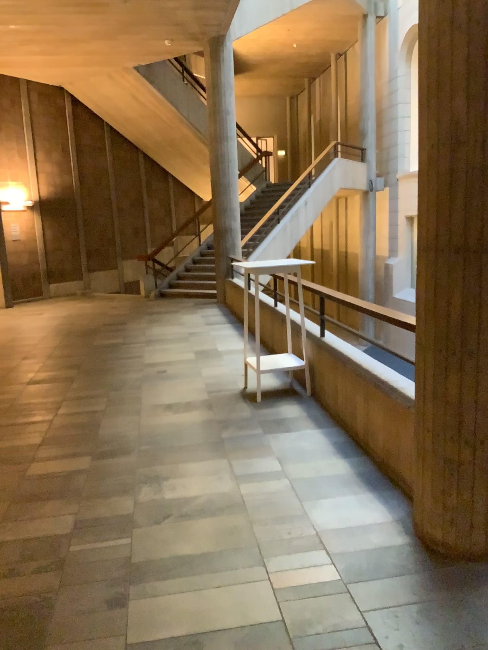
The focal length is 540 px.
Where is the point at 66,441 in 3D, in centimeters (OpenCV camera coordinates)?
(-128, 90, 394)

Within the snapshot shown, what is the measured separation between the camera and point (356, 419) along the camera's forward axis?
381 centimetres

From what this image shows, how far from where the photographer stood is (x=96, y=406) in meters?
4.68

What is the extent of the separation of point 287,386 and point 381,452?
5.19 ft

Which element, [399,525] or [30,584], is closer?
[30,584]

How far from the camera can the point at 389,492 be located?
3025 mm

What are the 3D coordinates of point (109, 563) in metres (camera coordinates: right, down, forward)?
(-0.61, 1.13, 2.49)

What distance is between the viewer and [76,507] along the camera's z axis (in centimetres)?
299

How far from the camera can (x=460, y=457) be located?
2355 millimetres

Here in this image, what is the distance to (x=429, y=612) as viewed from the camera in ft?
6.95

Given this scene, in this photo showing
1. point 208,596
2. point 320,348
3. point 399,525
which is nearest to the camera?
point 208,596

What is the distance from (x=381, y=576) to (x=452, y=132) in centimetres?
187

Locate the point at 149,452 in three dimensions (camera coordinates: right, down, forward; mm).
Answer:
(-632, 913, 3697)

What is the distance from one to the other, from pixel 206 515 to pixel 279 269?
241 cm

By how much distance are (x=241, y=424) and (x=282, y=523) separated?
4.65ft

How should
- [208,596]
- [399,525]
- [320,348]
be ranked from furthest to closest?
[320,348] > [399,525] > [208,596]

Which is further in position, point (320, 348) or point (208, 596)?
point (320, 348)

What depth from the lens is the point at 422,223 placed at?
2314 mm

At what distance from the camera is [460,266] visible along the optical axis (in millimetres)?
2227

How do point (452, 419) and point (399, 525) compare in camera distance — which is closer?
point (452, 419)

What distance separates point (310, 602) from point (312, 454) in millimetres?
1402

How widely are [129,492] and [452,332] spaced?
1998 mm

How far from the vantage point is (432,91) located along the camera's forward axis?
221 cm
